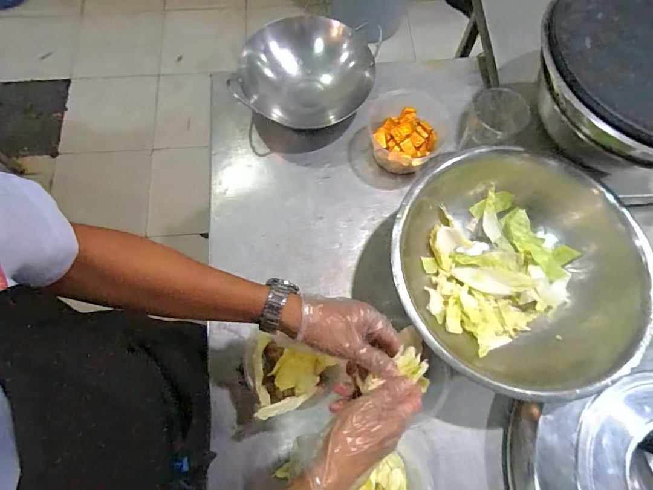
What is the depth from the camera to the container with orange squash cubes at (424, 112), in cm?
75.0
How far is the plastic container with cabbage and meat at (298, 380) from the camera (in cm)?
58.3
